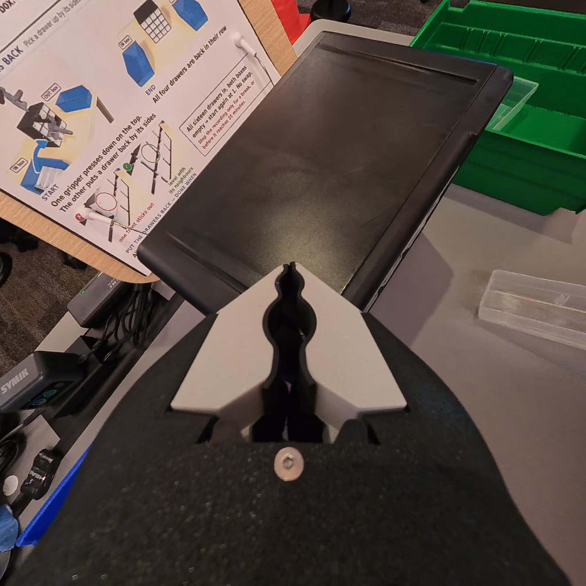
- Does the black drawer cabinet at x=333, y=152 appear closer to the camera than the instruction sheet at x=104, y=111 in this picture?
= yep
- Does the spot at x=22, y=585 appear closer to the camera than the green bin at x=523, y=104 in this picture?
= yep
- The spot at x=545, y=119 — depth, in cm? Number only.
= 38.6
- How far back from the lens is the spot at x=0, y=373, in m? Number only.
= 1.196
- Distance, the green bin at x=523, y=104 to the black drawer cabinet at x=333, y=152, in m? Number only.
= 0.430
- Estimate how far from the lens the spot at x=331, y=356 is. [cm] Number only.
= 7.9
